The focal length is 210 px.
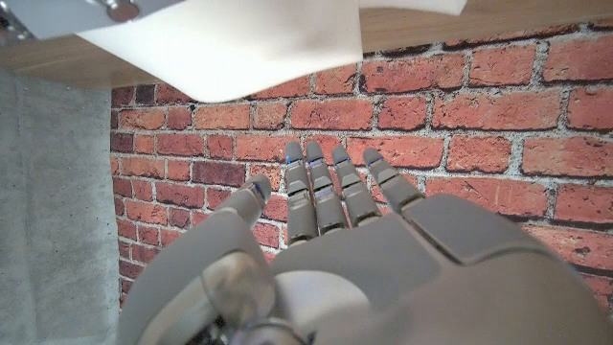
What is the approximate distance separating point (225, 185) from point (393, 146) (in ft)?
1.407

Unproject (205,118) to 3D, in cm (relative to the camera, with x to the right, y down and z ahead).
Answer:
(-26.6, -15.2, 58.7)

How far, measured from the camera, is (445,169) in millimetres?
402

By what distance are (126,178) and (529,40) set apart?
104.4 centimetres

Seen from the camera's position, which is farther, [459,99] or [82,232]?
[82,232]

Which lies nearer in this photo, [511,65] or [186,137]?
[511,65]

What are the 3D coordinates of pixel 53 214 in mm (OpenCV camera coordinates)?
(-776, 102, 664)

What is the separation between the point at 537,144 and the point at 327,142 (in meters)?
0.357

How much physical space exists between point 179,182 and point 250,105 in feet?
1.026

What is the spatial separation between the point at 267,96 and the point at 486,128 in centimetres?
44.6

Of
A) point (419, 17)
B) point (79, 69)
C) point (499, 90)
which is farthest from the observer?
point (79, 69)

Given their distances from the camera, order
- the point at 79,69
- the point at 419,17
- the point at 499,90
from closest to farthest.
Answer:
the point at 419,17, the point at 499,90, the point at 79,69

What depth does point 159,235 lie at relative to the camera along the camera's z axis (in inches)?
26.90

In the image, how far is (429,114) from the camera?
403 mm

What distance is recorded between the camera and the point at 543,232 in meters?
0.359

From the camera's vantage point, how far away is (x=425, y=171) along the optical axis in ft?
1.354

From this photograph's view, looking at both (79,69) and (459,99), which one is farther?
(79,69)

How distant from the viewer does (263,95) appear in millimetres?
524

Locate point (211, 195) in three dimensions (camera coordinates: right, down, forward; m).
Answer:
(-0.256, 0.046, 0.601)

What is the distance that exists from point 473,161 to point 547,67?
0.164 meters

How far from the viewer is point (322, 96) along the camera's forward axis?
474 mm

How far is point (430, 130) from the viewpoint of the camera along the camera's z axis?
1.329 ft

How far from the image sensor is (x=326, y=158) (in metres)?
0.480
